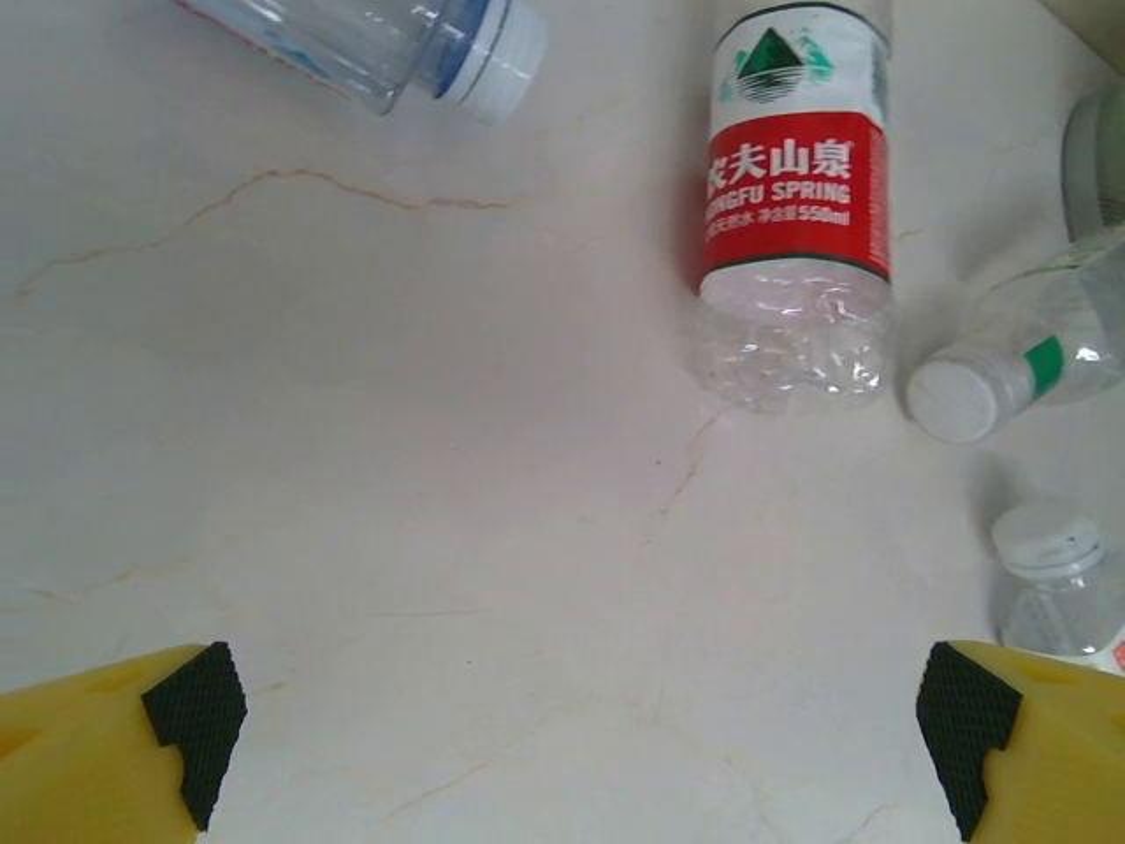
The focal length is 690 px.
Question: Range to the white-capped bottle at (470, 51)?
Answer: 17.1 cm

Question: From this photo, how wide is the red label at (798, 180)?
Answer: 5.7 cm

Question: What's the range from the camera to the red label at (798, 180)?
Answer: 21.4 cm

